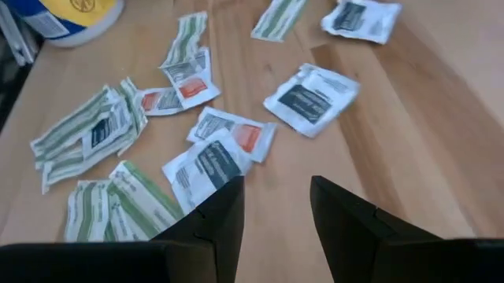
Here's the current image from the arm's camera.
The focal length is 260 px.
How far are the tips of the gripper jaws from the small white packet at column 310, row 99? The small white packet at column 310, row 99 is 9.6 centimeters away.
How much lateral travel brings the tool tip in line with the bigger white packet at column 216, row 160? 3.8 centimeters to the left.
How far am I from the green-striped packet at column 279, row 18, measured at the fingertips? That's about 18.9 centimeters.
